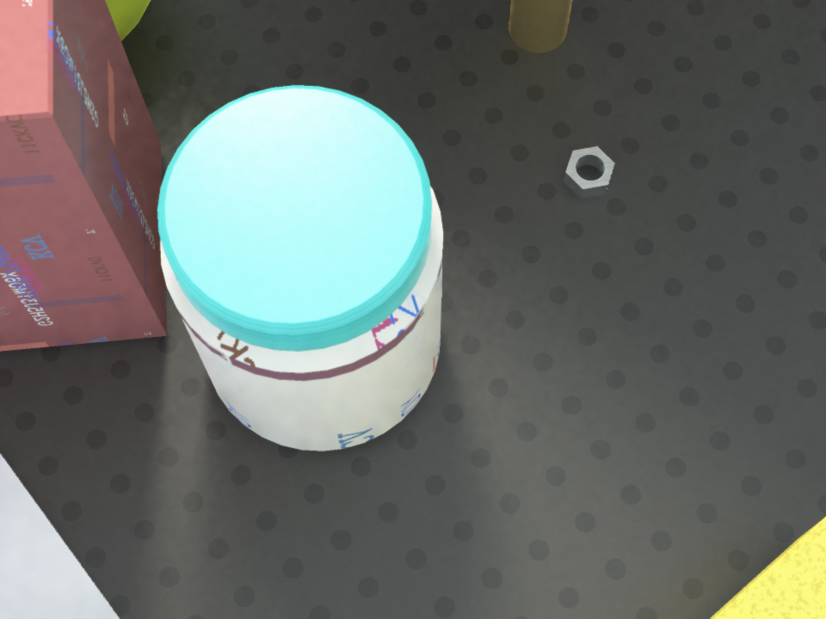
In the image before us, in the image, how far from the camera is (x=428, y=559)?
1.221 ft

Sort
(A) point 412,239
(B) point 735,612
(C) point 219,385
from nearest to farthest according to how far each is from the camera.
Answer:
(A) point 412,239 < (B) point 735,612 < (C) point 219,385

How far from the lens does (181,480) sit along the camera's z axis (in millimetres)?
380

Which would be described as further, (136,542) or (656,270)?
(656,270)

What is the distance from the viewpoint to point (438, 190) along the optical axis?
411 millimetres

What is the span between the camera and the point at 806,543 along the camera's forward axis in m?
0.333

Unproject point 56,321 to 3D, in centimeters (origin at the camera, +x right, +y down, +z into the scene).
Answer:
(-9.6, 0.3, 37.4)

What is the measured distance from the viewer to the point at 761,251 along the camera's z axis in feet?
1.322

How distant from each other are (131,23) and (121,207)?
88 mm

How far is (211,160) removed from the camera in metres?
0.310

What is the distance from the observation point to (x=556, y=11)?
0.407 metres

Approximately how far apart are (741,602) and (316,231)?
0.134 m

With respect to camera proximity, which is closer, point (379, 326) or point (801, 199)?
point (379, 326)

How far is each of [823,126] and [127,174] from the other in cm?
20.8

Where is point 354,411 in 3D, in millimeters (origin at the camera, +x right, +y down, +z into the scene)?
(-15, 26, 348)

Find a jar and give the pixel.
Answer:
(305, 264)

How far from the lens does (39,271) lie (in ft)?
1.121

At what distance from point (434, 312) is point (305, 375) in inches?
1.62
